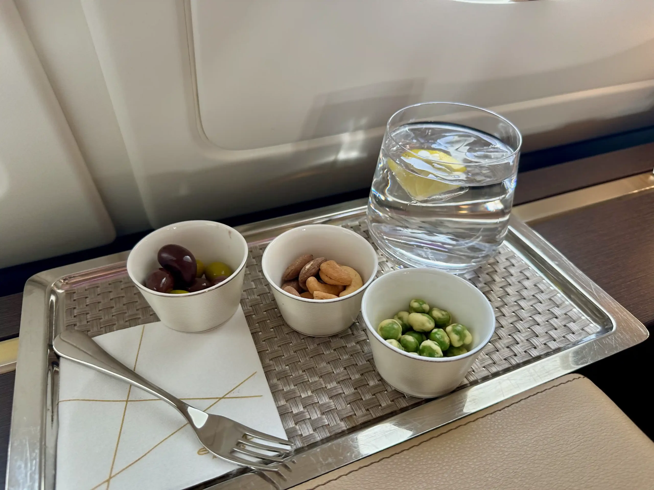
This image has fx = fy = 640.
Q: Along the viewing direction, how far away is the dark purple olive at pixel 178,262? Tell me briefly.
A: It's about 36.1 centimetres away.
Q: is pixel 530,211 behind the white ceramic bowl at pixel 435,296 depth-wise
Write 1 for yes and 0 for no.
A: 1
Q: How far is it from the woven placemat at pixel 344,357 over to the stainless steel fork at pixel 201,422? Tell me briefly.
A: I'd say 8.7 centimetres.
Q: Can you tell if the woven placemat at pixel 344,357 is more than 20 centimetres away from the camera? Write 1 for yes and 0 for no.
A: 1
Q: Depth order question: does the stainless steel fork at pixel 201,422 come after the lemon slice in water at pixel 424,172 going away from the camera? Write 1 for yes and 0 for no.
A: 0
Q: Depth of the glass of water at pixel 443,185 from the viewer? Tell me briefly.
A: About 37.4 centimetres.
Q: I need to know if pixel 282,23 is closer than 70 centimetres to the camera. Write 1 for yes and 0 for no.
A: 1
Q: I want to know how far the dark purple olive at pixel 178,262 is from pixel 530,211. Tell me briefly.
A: Roughly 26.7 centimetres in a straight line.
